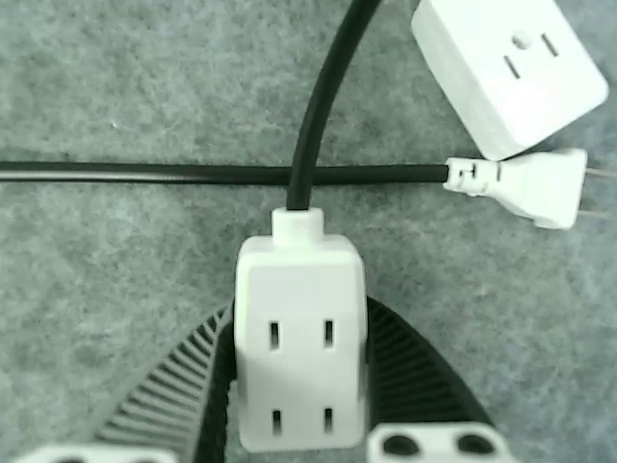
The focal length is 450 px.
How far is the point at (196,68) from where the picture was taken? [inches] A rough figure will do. 5 in
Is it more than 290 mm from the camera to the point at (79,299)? No
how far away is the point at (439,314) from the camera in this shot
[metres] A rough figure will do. 0.14 m
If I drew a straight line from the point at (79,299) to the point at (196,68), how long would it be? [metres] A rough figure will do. 0.07 m
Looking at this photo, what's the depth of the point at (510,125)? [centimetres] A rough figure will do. 12 cm
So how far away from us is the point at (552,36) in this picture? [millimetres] 117 mm
